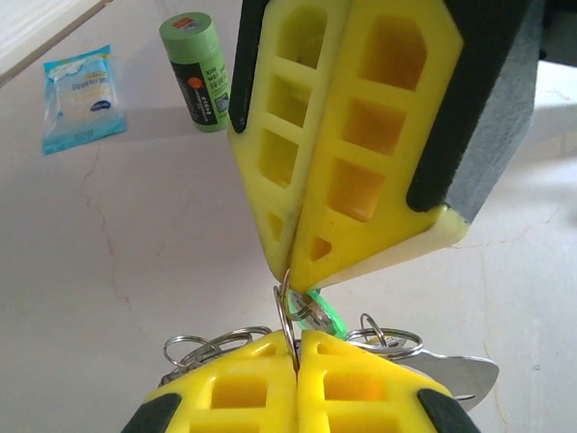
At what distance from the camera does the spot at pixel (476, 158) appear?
6.0 centimeters

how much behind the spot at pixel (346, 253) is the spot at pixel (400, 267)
22.3 centimeters

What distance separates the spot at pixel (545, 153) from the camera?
34.8 centimeters

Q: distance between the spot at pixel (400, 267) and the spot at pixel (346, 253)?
23.7 centimeters

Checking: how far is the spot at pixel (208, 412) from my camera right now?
6.1 centimeters

